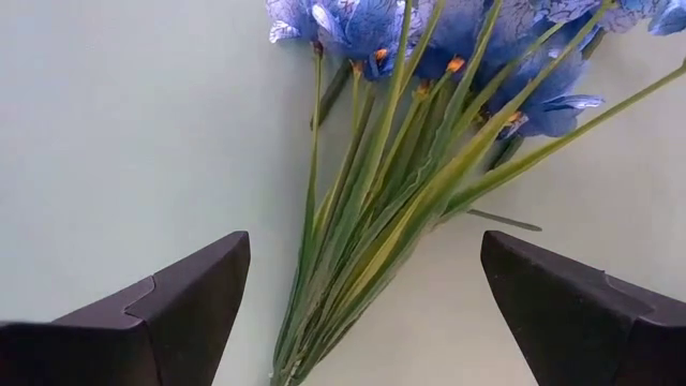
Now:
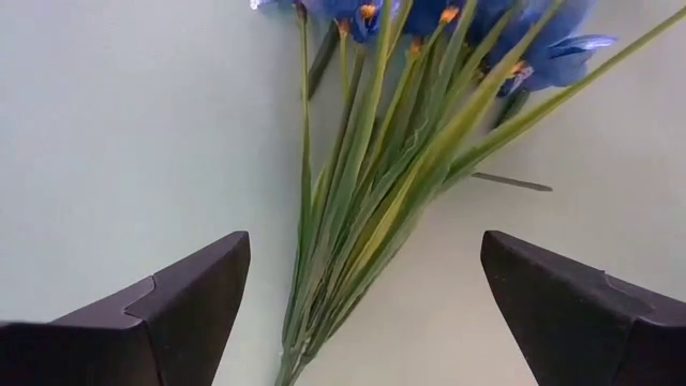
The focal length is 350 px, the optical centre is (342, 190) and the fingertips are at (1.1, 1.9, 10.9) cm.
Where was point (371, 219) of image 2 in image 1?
[371, 246]
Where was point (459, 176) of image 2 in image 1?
[456, 211]
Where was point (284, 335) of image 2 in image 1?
[276, 356]
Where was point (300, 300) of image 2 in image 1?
[295, 323]
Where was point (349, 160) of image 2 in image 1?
[355, 190]
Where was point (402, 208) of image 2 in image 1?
[400, 239]
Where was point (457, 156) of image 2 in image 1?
[455, 193]
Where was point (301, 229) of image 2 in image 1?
[302, 252]
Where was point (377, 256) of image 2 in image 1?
[374, 283]
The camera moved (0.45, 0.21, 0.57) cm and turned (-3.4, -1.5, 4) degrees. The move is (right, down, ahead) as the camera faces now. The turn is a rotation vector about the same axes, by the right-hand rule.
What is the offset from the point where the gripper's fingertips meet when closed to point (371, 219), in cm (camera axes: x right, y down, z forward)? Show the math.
In image 1: (371, 246)
Lens distortion: small
Without the rotation = (371, 246) rotated by (3.4, 1.5, -4) degrees = (383, 223)
Shift in x = 383 − 371 = 12 px
Pixels from centre = 383 − 342 = 41 px
Depth = (focal length × move right − pixels from centre × move ahead) ÷ shift = (350 × 0.45 − 41 × 0.57) ÷ 12 = (157.5 − 23.37) ÷ 12 = 134.13 ÷ 12 = 11.2 cm
Right of the camera = (x − centre x) × depth ÷ focal length = (371 − 342) × 11.2 ÷ 350 = 0.9 cm
Down from the camera = (y − centre y) × depth ÷ focal length = (219 − 190) × 11.2 ÷ 350 = 0.9 cm
Offset = (right, down, depth) − fingertips = (0.9, 0.9, 11.2) − (1.1, 1.9, 10.9) = (-0.2, -1.0, 0.3) cm
If I closed now, would that point be between the fingertips? maybe
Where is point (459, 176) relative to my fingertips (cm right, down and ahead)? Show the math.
In image 1: (456, 211)
Lens distortion: small
Without the rotation = (456, 211) rotated by (3.4, 1.5, -4) degrees = (467, 182)
Shift in x = 467 − 459 = 8 px, too small to triangulate
Estimated depth ≈ 12.0 cm
Right of the camera = (x − centre x) × depth ÷ focal length = (459 − 342) × 12.0 ÷ 350 = 4.0 cm
Down from the camera = (y − centre y) × depth ÷ focal length = (176 − 190) × 12.0 ÷ 350 = -0.5 cm
Offset = (right, down, depth) − fingertips = (4.0, -0.5, 12.0) − (1.1, 1.9, 10.9) = (2.9, -2.4, 1.1) cm
If I closed now, would that point be between the fingertips? no
